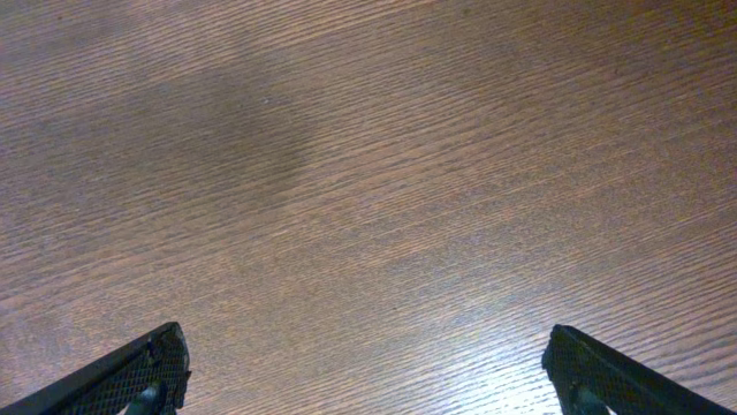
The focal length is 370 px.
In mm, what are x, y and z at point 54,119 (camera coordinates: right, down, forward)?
(-178, -50, 212)

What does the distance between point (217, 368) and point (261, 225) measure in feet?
0.271

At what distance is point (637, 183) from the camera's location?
0.756 ft

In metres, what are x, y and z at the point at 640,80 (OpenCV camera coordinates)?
(0.177, -0.081, 0.237)

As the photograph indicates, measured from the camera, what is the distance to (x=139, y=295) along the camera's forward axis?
0.207 meters

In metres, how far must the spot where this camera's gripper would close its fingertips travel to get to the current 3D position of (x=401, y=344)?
0.128

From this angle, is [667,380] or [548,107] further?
[548,107]

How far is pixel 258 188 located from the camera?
216mm

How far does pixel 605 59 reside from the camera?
23.7 centimetres

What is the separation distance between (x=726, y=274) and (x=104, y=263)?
369 mm

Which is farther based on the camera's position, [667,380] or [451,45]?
[451,45]

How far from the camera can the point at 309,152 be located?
22.0 centimetres

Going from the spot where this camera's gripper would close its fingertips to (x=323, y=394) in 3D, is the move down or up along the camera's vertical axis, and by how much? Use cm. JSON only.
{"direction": "down", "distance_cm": 7.1}

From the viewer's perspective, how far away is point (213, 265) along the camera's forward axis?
8.29 inches

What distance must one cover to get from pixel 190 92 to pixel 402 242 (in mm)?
152

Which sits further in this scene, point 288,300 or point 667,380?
point 288,300

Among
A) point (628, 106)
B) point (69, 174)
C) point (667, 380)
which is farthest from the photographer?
point (628, 106)

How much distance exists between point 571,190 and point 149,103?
258 millimetres

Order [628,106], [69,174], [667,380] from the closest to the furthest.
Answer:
1. [667,380]
2. [69,174]
3. [628,106]

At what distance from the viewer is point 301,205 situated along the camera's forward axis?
217 millimetres

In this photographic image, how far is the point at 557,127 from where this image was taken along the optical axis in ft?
0.757

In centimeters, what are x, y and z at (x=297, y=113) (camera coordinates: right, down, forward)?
(-4.0, -5.5, 22.1)

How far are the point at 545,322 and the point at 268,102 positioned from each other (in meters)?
0.209

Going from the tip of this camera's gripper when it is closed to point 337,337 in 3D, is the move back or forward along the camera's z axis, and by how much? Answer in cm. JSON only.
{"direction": "forward", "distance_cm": 11.7}

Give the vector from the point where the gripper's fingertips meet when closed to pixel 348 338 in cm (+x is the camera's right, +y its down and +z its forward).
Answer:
(-0.9, 4.0, 11.7)

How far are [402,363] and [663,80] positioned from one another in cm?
24.3

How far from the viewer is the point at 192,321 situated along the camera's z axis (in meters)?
0.207
